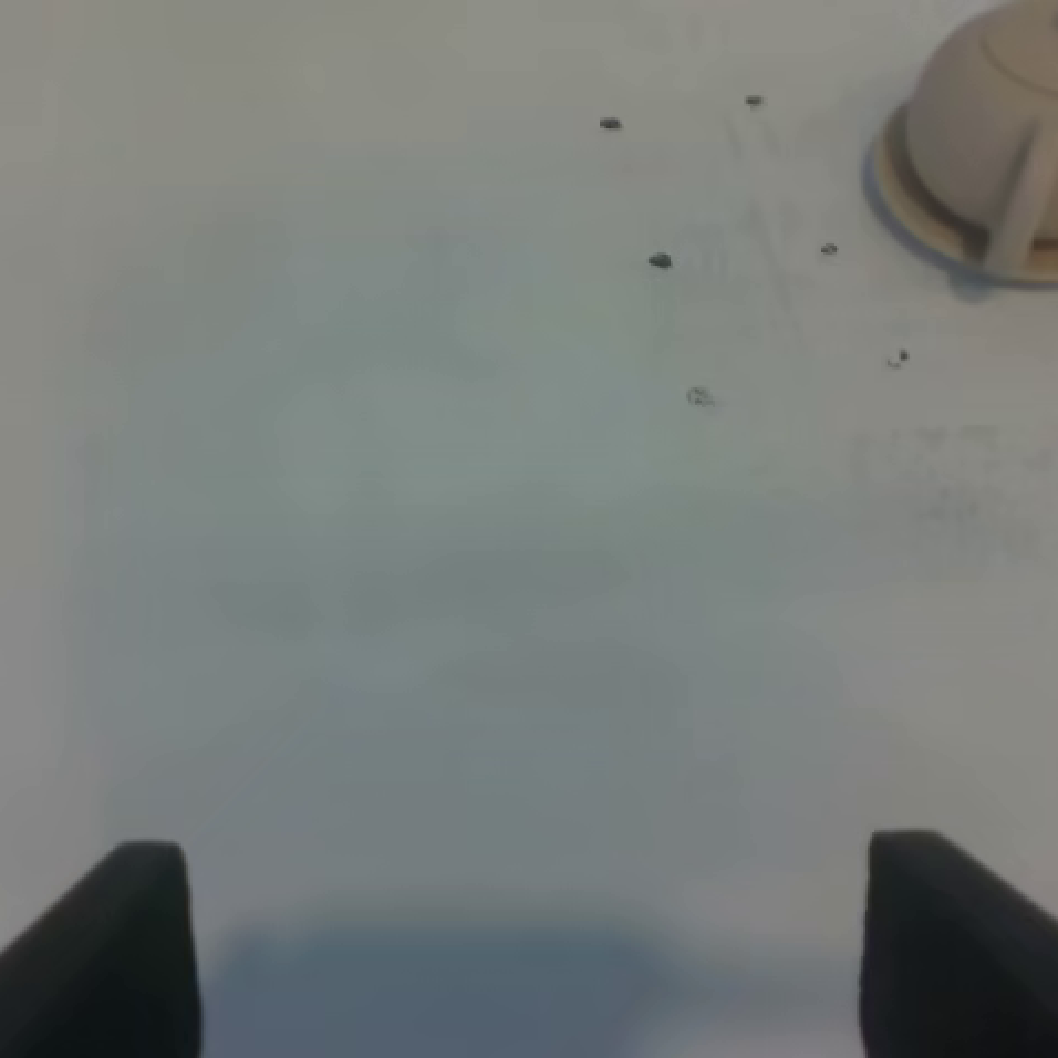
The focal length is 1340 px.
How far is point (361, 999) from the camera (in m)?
0.328
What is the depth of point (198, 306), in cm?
44.9
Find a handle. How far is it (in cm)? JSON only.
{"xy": [1010, 237], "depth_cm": 43.7}
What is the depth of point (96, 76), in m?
0.513
